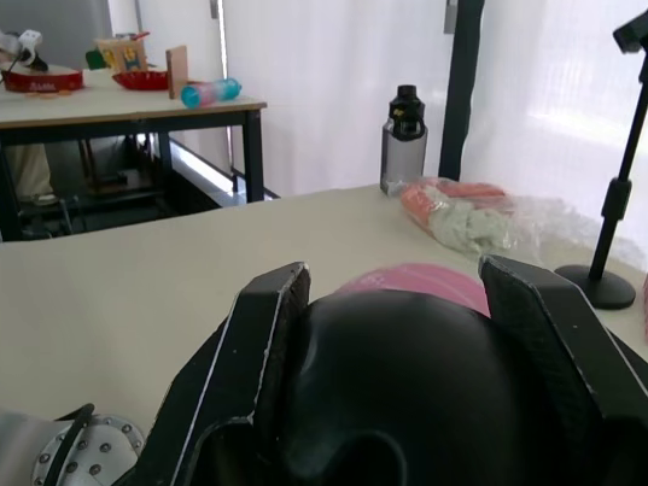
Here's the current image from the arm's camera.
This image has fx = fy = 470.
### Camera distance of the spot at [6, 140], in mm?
1226

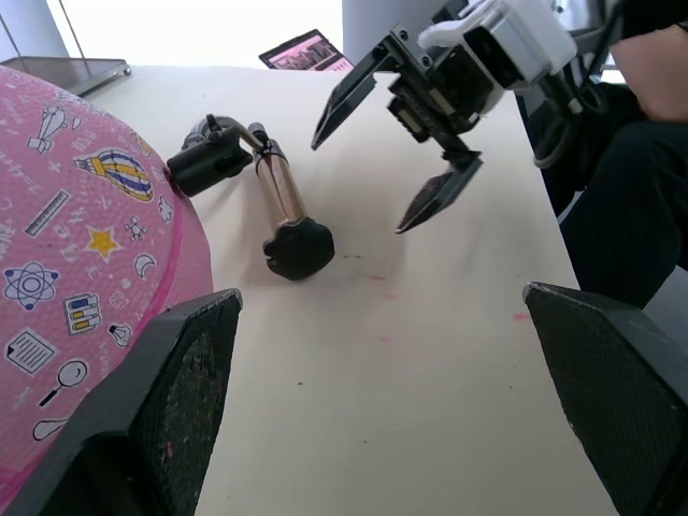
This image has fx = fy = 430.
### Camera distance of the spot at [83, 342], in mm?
119

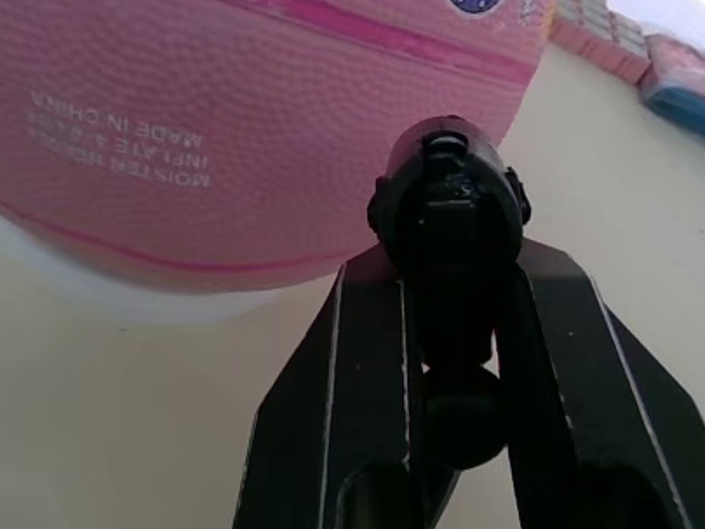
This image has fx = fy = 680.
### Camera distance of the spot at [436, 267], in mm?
82

